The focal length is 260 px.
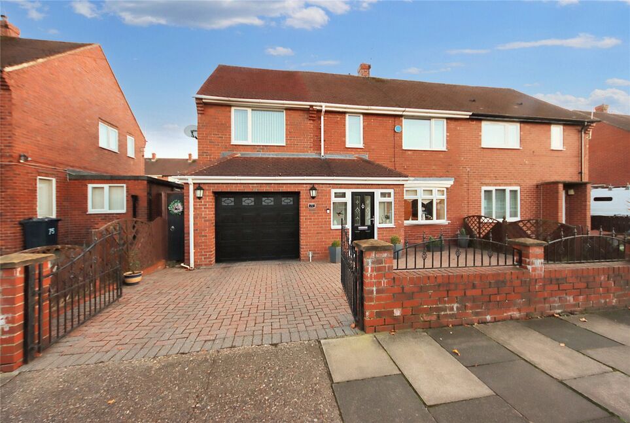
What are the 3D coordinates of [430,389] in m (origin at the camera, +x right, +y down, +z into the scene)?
(1.10, 1.69, 2.43)

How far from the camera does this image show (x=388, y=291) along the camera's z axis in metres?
3.47

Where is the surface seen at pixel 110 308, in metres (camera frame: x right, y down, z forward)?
(-3.63, 1.72, 4.54)

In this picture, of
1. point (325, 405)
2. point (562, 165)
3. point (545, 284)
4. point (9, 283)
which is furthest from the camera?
point (562, 165)

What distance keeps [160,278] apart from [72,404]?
15.1 feet

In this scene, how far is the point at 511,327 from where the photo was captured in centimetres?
362

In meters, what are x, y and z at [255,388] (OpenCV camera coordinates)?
(-0.58, 1.72, 2.48)

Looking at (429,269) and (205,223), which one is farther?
(205,223)

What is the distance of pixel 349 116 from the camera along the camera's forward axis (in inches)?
403

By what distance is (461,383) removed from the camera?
2.50 meters

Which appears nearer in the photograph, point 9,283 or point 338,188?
point 9,283

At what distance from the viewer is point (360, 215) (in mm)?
8891

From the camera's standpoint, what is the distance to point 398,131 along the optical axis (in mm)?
10516

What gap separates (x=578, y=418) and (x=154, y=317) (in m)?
5.17

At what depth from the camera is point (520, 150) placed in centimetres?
1140

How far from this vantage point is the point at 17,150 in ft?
26.7

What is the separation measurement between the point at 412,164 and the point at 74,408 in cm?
1116

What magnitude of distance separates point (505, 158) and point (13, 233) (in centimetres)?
1845

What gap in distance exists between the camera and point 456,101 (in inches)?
472

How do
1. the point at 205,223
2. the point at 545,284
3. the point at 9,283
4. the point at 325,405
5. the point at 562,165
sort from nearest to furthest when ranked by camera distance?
1. the point at 325,405
2. the point at 9,283
3. the point at 545,284
4. the point at 205,223
5. the point at 562,165

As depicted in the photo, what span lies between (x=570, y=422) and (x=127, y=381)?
3.99 metres

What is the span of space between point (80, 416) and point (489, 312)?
190 inches

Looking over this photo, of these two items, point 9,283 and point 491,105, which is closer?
point 9,283
